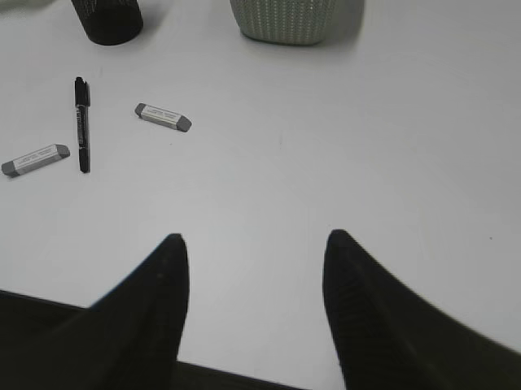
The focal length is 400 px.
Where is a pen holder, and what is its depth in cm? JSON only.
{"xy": [111, 22], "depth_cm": 51.1}
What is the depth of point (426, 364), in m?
0.060
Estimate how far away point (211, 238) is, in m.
0.382
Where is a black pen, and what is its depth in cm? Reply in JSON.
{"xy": [80, 85], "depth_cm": 48.4}
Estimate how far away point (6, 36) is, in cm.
54.9
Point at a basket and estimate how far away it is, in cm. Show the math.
Pixel: (288, 22)
Edges: (237, 22), (330, 22)
Apparent size = 330 - 237 = 93 px
Real size ~ 12.0 cm
Depth = focal length * real size / apparent size = 400 * 12.0 / 93 = 51.6 cm
